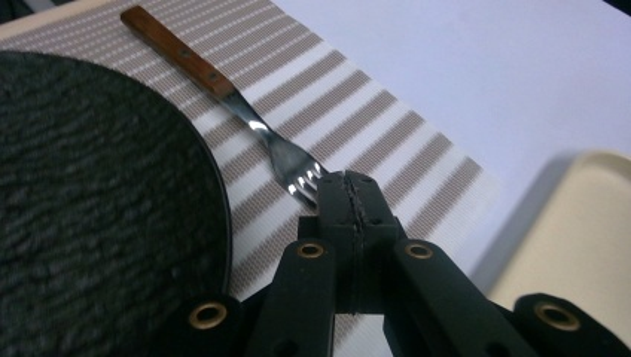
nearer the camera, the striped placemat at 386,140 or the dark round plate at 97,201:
the dark round plate
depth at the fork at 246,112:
18.0 cm
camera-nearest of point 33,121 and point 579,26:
point 33,121
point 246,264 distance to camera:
15.0 cm
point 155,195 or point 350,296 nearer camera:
point 350,296
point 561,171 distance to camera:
20.7 cm
